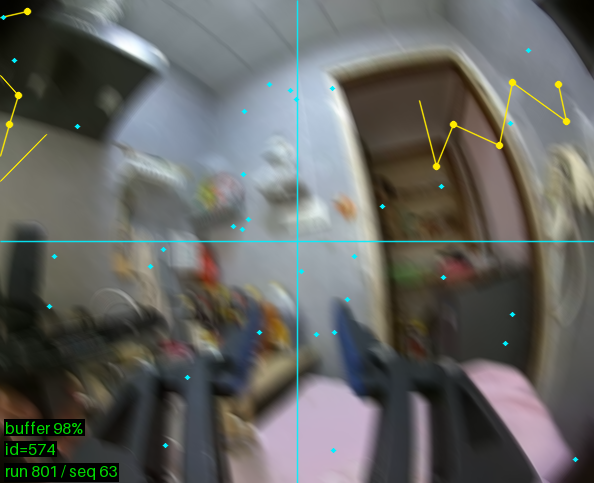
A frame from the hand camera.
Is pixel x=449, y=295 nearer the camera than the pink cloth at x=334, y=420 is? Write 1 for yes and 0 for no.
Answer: 0
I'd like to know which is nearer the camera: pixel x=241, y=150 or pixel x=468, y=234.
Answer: Pixel x=241, y=150 is nearer.
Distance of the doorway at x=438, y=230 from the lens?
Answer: 172.2 cm.
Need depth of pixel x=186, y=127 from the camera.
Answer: I'd say 103.3 cm.
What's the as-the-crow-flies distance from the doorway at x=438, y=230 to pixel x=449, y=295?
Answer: Close to 96.1 cm.
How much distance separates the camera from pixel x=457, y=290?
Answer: 87.3 cm.
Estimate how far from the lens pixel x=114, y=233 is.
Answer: 65.9 cm, roughly.
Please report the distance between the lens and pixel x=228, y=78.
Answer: It's about 118.6 cm away.
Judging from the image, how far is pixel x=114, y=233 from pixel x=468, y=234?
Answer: approx 234.3 cm
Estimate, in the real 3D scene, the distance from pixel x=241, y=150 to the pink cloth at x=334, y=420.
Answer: That's roughly 115.1 cm.
